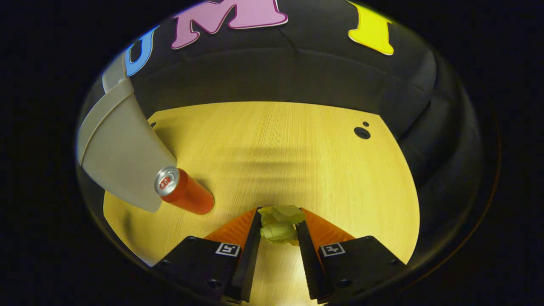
So how far is the table at (297, 148) from the crumpled paper at (280, 224) in centimeters?
Answer:
The distance is about 22.1 centimetres.
So how far is the spot at pixel (293, 169) from the spot at pixel (191, 162) in centimeters?
Answer:
The distance is about 24.8 centimetres.
So how far is the spot at pixel (251, 97) from the spot at pixel (358, 151) in centimeters?
Answer:
The distance is about 39.2 centimetres.
So how far is the spot at pixel (183, 200) from the spot at pixel (330, 219) in centimeters?
Answer:
The distance is about 23.8 centimetres.
If I'm looking through this camera, how far away is the table at (297, 148) in centimeters?
Answer:
I'd say 30.8 centimetres.
depth of the spot at pixel (251, 97)
Report lengths in centimeters.
Answer:
I'd estimate 43.5 centimetres.
Estimate depth: the crumpled paper at (280, 224). Report lengths in centimeters.
Answer:
Roughly 11.4 centimetres.
closer one? the spot at pixel (330, 219) / the spot at pixel (293, 169)
Answer:
The spot at pixel (330, 219) is nearer.
